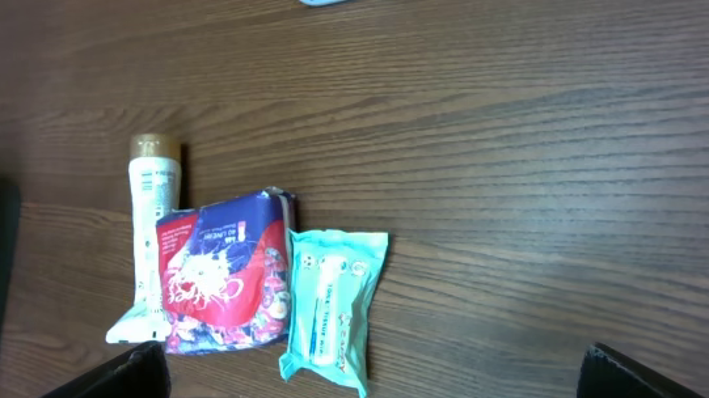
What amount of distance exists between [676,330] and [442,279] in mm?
153

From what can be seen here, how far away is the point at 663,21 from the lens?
279 millimetres

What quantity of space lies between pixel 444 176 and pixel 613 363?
0.856ft

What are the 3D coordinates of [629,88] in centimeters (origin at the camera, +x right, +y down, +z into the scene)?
(18.9, -7.6, 28.4)

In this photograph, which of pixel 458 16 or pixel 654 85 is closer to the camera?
pixel 654 85

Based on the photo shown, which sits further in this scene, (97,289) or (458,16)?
(97,289)

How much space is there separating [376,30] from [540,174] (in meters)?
0.190

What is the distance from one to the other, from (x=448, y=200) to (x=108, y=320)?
411 millimetres

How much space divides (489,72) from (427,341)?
0.214m

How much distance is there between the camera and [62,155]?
561mm

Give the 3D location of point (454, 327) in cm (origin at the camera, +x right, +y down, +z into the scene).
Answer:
(7.6, 9.8, 31.7)

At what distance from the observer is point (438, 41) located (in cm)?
35.0

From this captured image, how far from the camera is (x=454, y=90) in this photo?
33.9 cm

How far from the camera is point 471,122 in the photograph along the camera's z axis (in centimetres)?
33.0

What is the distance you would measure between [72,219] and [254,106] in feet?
0.973

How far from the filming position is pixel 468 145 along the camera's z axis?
328mm

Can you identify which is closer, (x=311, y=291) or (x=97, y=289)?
(x=311, y=291)

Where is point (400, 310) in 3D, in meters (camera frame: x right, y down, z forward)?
(0.037, 0.090, 0.337)

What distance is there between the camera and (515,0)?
326 millimetres

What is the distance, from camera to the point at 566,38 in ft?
1.003

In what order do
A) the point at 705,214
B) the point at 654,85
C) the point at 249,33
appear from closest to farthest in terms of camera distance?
the point at 705,214 → the point at 654,85 → the point at 249,33

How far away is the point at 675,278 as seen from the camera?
25.9cm

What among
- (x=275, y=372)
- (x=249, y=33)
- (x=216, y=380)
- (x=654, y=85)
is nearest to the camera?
(x=654, y=85)
